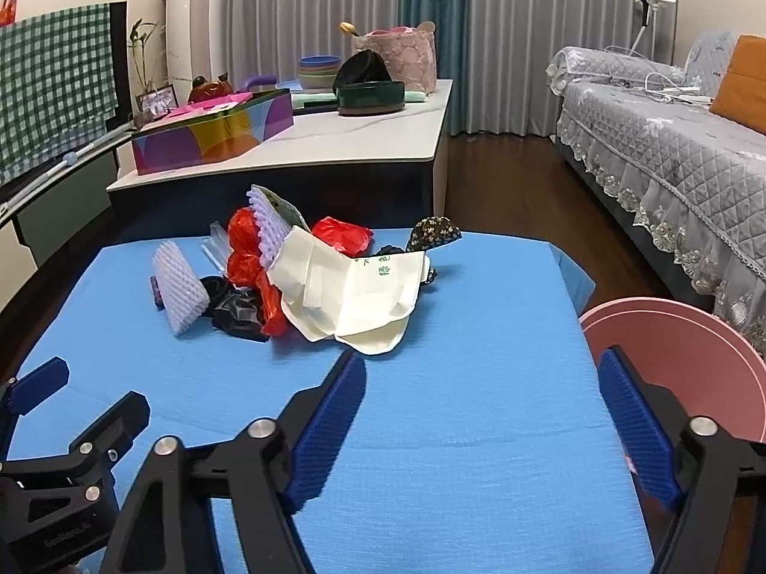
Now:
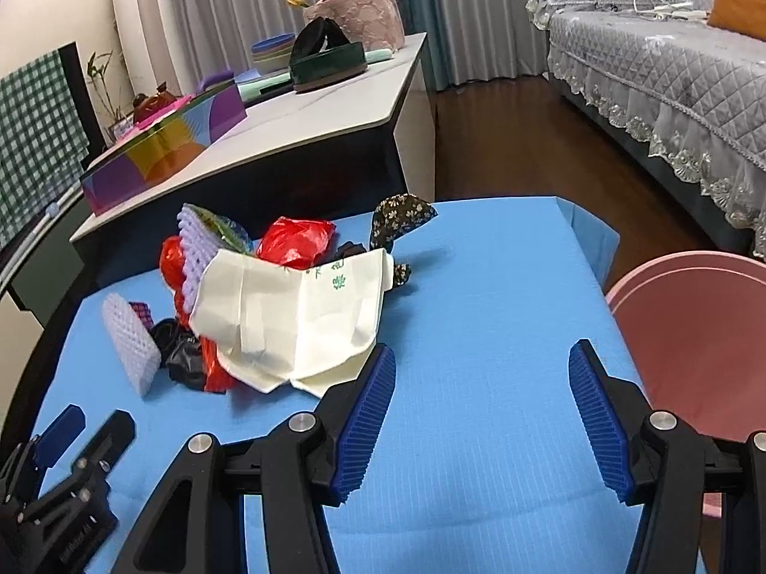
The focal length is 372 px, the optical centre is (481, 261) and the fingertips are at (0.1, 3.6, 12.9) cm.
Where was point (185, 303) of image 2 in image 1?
[262, 258]
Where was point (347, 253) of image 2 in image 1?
[391, 252]
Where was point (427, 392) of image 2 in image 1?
[442, 358]
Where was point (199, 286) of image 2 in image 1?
[279, 248]
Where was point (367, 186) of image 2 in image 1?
[396, 209]
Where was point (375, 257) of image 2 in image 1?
[417, 256]
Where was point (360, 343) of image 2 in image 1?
[399, 314]
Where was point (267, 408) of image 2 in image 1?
[309, 355]
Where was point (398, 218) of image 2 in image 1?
[434, 234]
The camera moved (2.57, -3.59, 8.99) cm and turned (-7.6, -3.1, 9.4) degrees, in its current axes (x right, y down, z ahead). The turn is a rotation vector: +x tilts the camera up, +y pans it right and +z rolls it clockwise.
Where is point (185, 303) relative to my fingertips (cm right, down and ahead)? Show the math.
Match in image 1: (262, 258)
Lens distortion: too large to triangulate
Depth ~ 17.9 cm
Right of the camera ~ -18.8 cm
Down from the camera ~ 2.7 cm
Offset = (right, down, depth) - fingertips = (-18.8, 2.7, 17.9) - (0.1, 3.6, 12.9) = (-18.9, -0.9, 5.0) cm
Between the fingers? no
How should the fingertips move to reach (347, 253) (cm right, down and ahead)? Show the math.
Match in image 1: (391, 252)
Lens distortion: small
Corrected for the turn = (391, 252) rotated by (7.6, 3.1, -9.4) degrees = (407, 216)
Disparity in x = 407 - 347 = 60 px
Pixels from centre = 407 - 481 = -74 px
Depth = (focal length * move right - pixels from centre * move ahead) / disparity = (372 * 2.57 - (-74) * 8.99) / 60 = (956.04 - (-665.26)) / 60 = 1621.3 / 60 = 27.0 cm
Right of the camera ~ -10.2 cm
Down from the camera ~ -0.6 cm
Offset = (right, down, depth) - fingertips = (-10.2, -0.6, 27.0) - (0.1, 3.6, 12.9) = (-10.3, -4.2, 14.1) cm
Between the fingers? no
